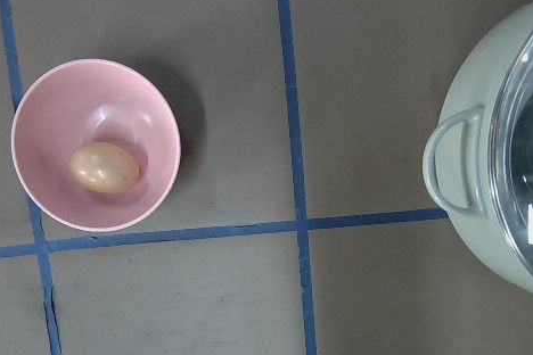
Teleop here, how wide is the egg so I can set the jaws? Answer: approximately 4.1 cm
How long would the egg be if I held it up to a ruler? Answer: approximately 5.8 cm
